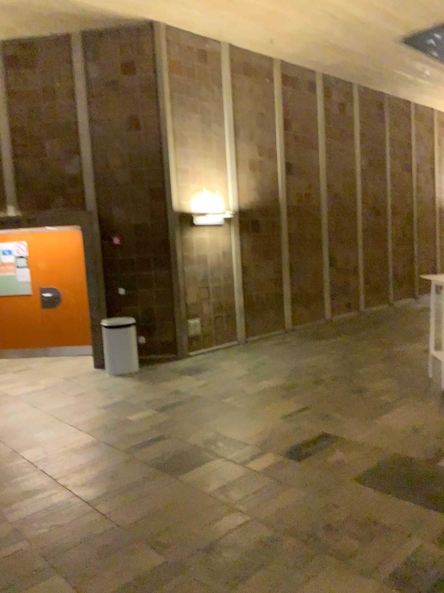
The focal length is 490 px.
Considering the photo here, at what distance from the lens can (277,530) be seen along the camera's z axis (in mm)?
2777

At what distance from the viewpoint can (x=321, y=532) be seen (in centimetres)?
273

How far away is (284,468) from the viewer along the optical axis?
11.6 ft

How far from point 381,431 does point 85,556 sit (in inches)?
97.9

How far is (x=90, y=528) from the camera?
9.63 feet

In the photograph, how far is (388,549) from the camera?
256cm

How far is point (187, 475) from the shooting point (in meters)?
3.51

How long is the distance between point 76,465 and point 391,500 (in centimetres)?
227

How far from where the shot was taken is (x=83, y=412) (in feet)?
15.9

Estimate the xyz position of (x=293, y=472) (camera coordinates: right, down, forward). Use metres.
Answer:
(0.51, 1.28, 3.45)

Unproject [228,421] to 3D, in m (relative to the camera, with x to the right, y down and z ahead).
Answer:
(0.07, 1.20, 4.50)

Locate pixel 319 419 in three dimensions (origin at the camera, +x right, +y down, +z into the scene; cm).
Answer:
(88, 116, 443)

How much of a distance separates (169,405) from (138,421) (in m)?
0.48

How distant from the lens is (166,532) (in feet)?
9.31

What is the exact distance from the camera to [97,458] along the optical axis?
152 inches
